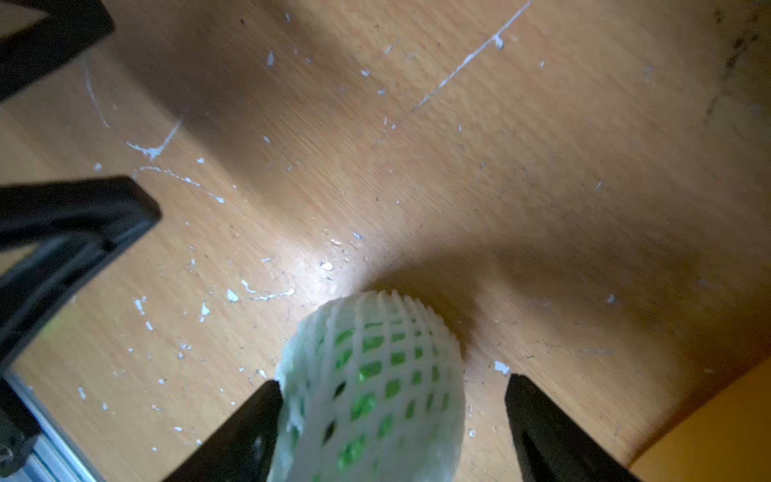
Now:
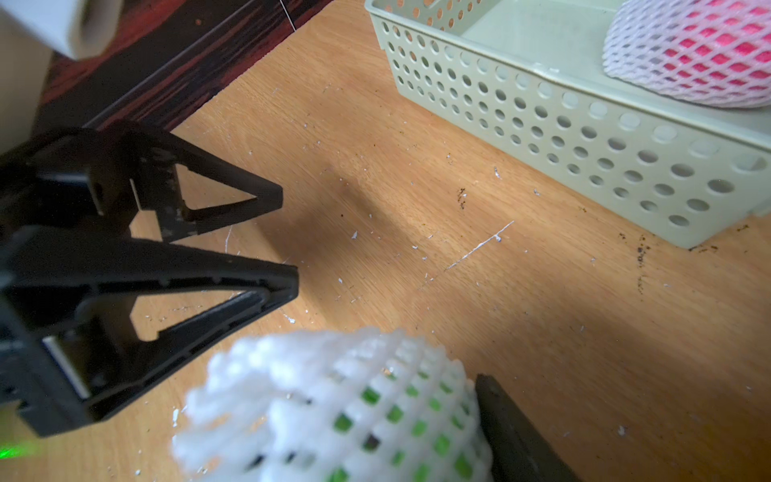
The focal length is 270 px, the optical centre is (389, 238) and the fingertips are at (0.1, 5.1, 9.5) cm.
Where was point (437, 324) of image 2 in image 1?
[403, 192]
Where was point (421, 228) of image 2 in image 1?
[373, 35]
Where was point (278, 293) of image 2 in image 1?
[112, 225]
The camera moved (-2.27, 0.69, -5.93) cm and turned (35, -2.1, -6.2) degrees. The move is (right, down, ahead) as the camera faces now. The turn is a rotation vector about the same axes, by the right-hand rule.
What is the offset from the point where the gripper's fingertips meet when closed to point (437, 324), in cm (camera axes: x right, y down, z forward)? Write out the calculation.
Match in image 1: (403, 192)
Lens distortion: small, but non-square pixels can throw off triangulation
Estimated depth ~ 18.2 cm
Right of the camera ~ 3.2 cm
Down from the camera ~ 5.4 cm
Offset = (right, down, depth) - fingertips = (3.2, 5.4, 18.2) - (0.1, 5.1, 9.5) = (3.1, 0.3, 8.7) cm
Is that point where the fingertips would close? no
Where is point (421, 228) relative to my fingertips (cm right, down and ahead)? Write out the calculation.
Match in image 1: (373, 35)
Lens distortion: small
Without the rotation = (373, 35) rotated by (-35, 2.1, 6.2) degrees = (395, 229)
Shift in x = 395 - 421 = -26 px
Pixels from centre = 395 - 389 = 6 px
Depth = (focal length * move right - pixels from centre * move ahead) / shift = (270 * (-2.27) - 6 * (-5.93)) / (-26) = (-612.9 - (-35.58)) / (-26) = -577.32 / (-26) = 22.2 cm
Right of the camera = (x - centre x) * depth / focal length = (421 - 389) * 22.2 / 270 = 2.6 cm
Down from the camera = (y - centre y) * depth / focal length = (228 - 238) * 22.2 / 270 = -0.8 cm
Offset = (right, down, depth) - fingertips = (2.6, -0.8, 22.2) - (0.1, 5.1, 9.5) = (2.5, -5.9, 12.7) cm
Is that point where the fingertips would close? no
